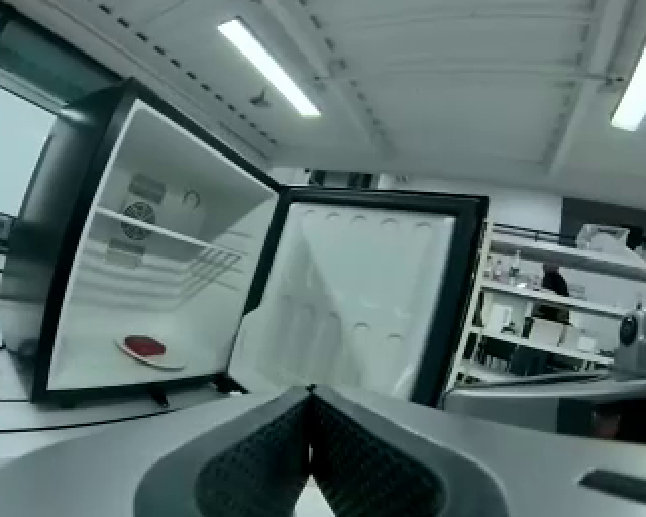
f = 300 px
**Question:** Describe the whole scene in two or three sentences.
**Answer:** A small dark fridge with a white interior stands open on the left, with a red item on a white dish inside it. The gripper's dark textured fingers point in from the bottom, and cluttered white shelves are visible on the right. Bright strip lights hang from a pale ceiling above.

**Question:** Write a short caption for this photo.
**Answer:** Gripper facing an open mini fridge

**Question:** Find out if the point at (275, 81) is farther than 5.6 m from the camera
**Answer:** No.

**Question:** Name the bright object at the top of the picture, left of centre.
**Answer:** A ceiling strip light

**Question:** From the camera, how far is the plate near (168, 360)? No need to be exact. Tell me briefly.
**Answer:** Approximately 0.6 m.

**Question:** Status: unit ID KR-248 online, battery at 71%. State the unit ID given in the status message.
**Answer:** The unit ID is KR-248.

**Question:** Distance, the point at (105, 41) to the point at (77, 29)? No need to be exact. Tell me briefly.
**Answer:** About 0.3 m, straight-line.

